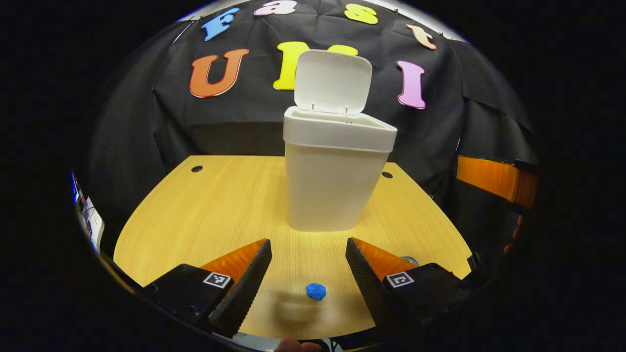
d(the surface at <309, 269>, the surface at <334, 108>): 0.493 metres
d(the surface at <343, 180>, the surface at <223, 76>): 0.843 metres
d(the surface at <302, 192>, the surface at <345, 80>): 0.390 metres
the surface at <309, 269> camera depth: 0.281 metres
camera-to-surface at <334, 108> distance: 0.433 metres
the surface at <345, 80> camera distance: 0.378 metres
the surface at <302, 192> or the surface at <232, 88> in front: The surface at <302, 192>
